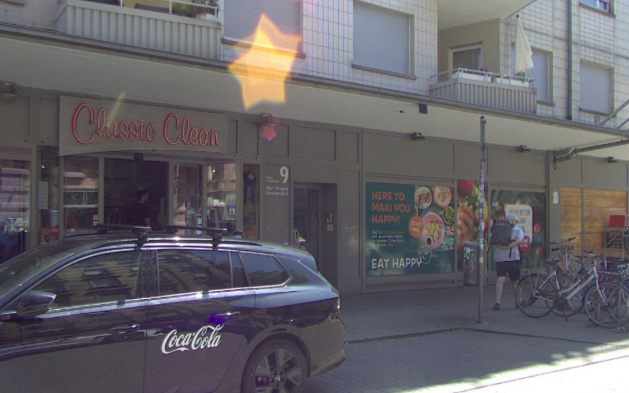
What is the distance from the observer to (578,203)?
56.8 ft

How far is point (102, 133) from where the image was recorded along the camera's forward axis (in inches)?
349

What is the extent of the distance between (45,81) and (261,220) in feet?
15.2

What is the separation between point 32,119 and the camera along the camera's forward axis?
327 inches

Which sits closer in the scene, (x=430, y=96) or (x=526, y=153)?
(x=430, y=96)

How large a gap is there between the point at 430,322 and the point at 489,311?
125 centimetres

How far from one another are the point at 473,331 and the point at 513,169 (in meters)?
7.86

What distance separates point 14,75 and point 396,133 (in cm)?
805

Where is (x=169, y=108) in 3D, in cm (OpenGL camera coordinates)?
(-249, 145, -960)

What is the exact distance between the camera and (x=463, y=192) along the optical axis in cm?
1432

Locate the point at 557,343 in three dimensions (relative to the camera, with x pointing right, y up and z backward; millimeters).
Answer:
(3188, -1884, -7966)

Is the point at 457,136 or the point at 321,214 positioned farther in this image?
the point at 457,136

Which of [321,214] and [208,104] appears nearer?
[208,104]

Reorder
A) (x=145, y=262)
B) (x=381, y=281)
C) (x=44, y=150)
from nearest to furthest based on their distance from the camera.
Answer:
(x=145, y=262) → (x=44, y=150) → (x=381, y=281)

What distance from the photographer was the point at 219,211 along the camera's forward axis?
10.9 meters

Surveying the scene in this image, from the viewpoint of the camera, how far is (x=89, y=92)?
8.82 meters

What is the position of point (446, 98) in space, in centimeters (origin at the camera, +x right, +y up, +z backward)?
(240, 174, -1105)

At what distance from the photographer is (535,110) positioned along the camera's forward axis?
42.1 feet

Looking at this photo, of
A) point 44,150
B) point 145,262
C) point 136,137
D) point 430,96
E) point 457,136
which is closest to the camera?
point 145,262

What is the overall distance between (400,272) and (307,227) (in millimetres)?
2459

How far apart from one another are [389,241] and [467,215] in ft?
8.65

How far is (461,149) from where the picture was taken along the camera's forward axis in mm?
14289

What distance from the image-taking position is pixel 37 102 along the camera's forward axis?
836cm
